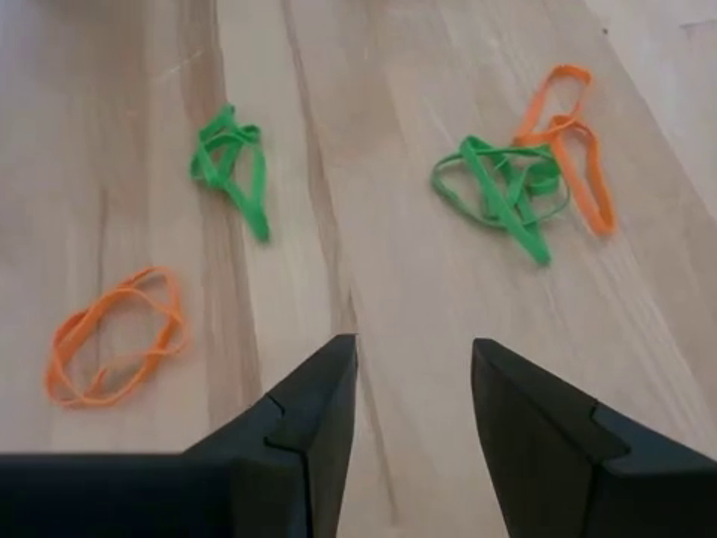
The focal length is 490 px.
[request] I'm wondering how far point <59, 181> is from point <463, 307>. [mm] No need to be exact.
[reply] 225mm
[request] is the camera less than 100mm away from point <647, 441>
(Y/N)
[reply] Y
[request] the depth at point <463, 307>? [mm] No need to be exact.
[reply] 225mm
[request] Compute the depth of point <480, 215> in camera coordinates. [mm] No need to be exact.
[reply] 243mm
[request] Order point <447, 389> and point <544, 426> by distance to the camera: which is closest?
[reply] Point <544, 426>
